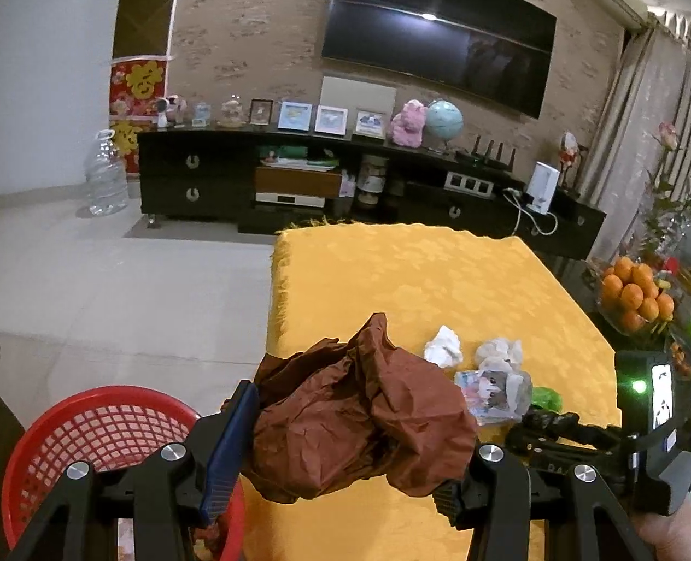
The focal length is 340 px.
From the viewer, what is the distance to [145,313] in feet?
2.86

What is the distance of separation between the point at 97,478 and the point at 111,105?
1970 millimetres

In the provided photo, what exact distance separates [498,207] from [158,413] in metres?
1.52

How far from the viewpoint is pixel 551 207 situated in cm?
154.6

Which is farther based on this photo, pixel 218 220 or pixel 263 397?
pixel 218 220

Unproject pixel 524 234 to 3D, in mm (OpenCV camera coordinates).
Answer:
(872, -236, 1476)

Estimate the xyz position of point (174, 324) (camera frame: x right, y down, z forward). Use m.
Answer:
(-0.484, 0.118, 0.867)

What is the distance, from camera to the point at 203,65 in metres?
1.32

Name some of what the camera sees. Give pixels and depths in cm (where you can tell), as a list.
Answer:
- red mesh basket (72, 423)
- yellow-clothed table (411, 270): 52.2 cm
- dark TV cabinet (198, 177): 122.8 cm
- water jug (105, 177)
- crumpled brown bag (357, 423): 8.7 cm

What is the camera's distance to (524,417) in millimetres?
261

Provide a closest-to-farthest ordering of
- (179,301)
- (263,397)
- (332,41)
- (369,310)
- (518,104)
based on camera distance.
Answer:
(263,397) < (369,310) < (179,301) < (332,41) < (518,104)

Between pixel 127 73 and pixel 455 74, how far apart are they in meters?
1.66

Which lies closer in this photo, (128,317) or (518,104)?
(128,317)

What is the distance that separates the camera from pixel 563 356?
0.40m

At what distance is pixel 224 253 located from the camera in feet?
4.01

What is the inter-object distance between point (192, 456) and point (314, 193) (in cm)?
139.3

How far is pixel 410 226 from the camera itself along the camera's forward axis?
0.68 metres

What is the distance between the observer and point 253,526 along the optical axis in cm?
19.5
